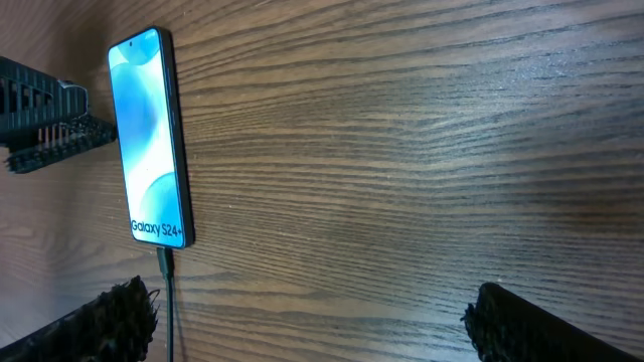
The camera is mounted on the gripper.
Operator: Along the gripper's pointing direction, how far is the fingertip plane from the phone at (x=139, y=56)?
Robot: Approx. 17.6 centimeters
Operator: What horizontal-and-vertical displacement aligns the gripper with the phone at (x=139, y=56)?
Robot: Left by 13.0 centimeters, then up by 5.5 centimeters
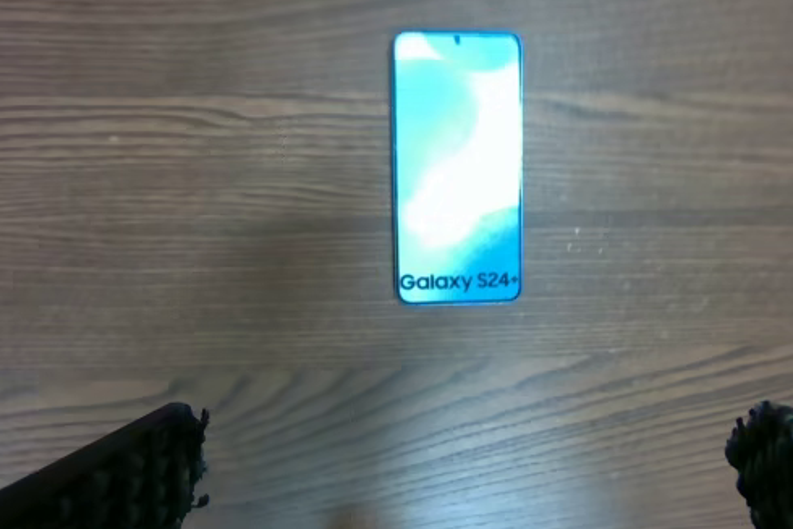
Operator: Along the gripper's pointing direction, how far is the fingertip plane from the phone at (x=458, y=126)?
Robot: Approx. 23.6 centimeters
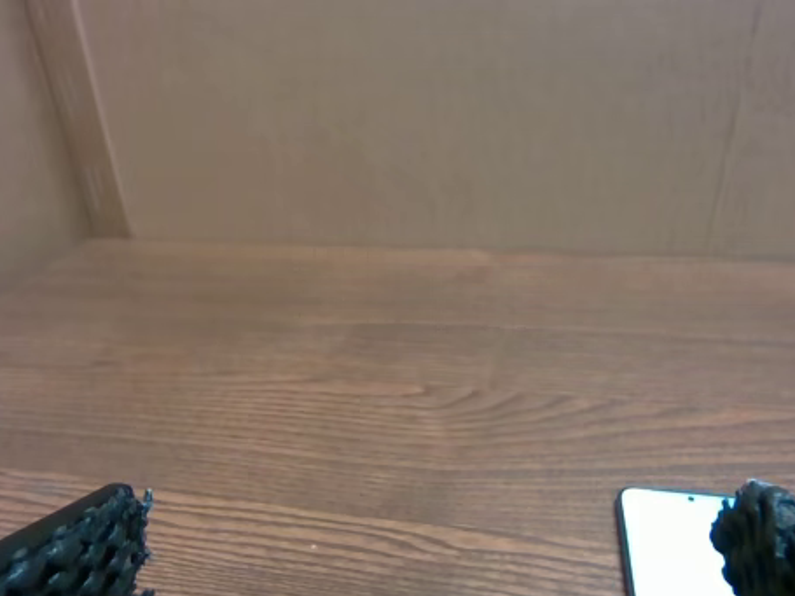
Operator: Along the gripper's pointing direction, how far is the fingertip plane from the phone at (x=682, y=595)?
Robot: Approx. 10.5 centimeters
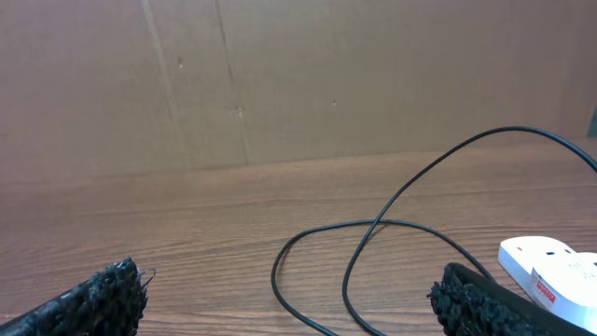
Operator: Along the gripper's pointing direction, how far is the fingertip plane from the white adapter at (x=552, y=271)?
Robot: Approx. 11.9 centimeters
